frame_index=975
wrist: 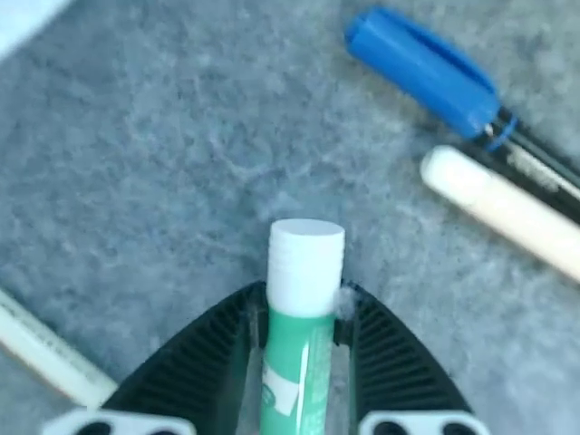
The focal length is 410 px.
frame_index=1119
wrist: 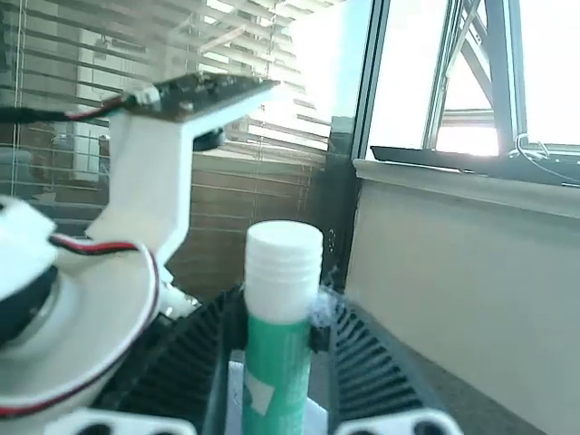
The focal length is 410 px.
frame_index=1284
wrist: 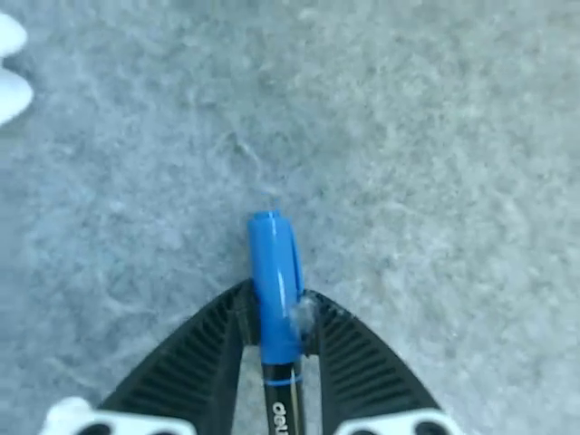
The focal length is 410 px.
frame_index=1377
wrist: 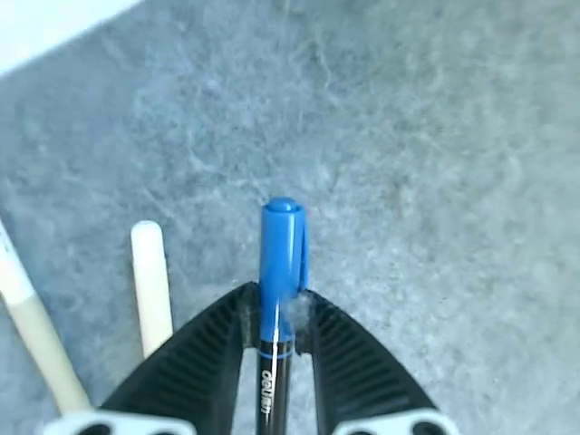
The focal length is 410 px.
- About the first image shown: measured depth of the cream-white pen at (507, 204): 11 cm
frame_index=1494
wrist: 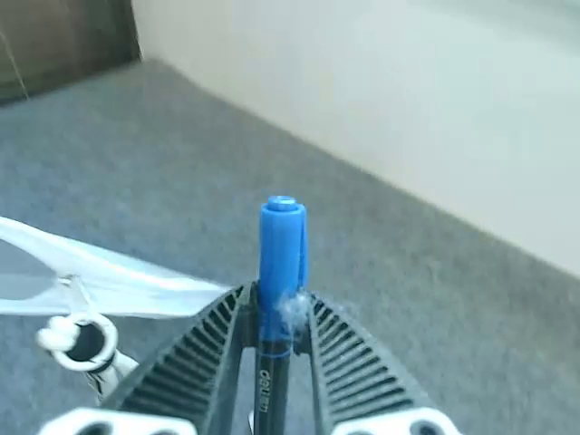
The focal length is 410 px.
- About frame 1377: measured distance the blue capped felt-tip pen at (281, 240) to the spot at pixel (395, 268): 8 cm
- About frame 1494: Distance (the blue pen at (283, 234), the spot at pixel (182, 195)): 39 cm
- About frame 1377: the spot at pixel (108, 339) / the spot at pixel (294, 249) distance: 11 cm
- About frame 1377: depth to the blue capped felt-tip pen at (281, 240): 11 cm
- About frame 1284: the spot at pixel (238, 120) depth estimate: 13 cm
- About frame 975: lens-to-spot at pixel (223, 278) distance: 12 cm
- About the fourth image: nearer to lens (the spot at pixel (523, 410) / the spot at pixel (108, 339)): The spot at pixel (108, 339)
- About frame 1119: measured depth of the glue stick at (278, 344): 11 cm
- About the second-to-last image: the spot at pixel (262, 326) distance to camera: 12 cm
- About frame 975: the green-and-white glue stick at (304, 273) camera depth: 10 cm
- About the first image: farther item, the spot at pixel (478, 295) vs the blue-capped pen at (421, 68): The spot at pixel (478, 295)
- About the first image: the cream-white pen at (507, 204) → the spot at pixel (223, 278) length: 8 cm
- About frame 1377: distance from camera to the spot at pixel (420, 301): 18 cm
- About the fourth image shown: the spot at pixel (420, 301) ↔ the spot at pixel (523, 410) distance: 8 cm
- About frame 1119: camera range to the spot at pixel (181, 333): 10 cm
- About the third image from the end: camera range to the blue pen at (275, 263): 11 cm
